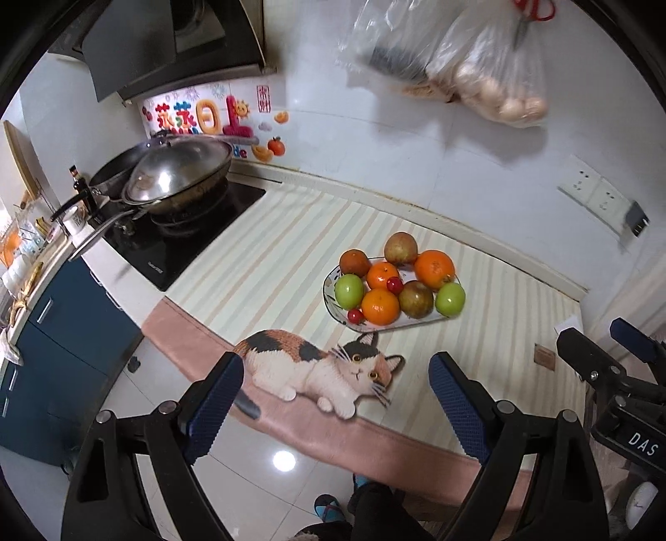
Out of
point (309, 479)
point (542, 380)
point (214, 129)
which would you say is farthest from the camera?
point (309, 479)

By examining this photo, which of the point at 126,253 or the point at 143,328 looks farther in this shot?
the point at 126,253

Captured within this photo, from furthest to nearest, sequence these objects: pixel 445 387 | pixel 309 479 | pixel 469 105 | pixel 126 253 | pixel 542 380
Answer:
pixel 309 479 → pixel 126 253 → pixel 542 380 → pixel 469 105 → pixel 445 387

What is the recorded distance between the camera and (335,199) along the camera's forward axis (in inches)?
26.46

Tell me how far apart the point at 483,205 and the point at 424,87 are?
30.2 cm

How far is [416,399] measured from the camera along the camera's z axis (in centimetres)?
37.3

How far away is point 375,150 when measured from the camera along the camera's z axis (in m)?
0.535

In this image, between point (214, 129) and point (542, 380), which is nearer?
point (542, 380)

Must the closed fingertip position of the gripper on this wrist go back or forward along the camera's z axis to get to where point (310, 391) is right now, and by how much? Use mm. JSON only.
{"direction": "forward", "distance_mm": 249}

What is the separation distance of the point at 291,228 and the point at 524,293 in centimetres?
59.8

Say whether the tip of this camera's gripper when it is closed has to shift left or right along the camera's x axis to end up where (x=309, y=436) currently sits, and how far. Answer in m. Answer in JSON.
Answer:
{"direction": "left", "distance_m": 0.038}

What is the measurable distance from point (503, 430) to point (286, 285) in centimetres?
46.8

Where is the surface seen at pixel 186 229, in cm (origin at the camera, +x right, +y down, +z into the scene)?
(-38.1, -13.7, 56.8)

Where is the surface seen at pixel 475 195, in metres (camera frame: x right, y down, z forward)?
(0.322, -0.197, 0.497)

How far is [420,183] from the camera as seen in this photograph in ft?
1.806

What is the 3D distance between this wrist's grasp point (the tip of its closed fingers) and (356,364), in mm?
299

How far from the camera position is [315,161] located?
63.4cm

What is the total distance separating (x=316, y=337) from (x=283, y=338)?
0.059 metres

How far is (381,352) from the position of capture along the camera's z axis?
0.424 m

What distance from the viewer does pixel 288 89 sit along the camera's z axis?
488 millimetres

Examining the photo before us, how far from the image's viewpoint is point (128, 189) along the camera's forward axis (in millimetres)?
445

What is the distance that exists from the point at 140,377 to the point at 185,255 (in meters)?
1.060

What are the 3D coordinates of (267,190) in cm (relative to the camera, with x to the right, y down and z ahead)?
(-19.8, -26.7, 69.5)

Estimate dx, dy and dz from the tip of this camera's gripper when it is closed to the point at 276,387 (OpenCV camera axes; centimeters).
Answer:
(-9.4, 13.5, 25.0)

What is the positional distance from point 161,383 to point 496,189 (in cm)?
158.8

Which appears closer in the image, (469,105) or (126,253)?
(469,105)

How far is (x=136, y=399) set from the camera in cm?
96.6
